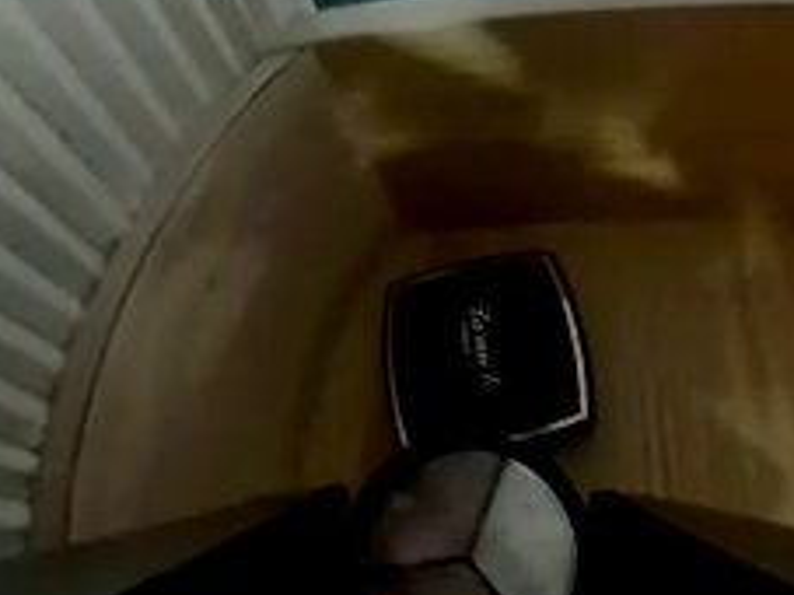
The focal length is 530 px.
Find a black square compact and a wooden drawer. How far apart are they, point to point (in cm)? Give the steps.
Black square compact: pixel (487, 351), depth ≈ 17.2 cm
Wooden drawer: pixel (757, 127), depth ≈ 15.3 cm
Gap across the image ≈ 11.1 cm
Depth gap = 17.2 - 15.3 = 1.9 cm
Total distance = √(gap across the image² + depth gap²) = √(11.1² + 1.9²) = 11.3 cm
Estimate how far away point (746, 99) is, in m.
0.14
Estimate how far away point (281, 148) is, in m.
0.14
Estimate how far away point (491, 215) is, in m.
0.19
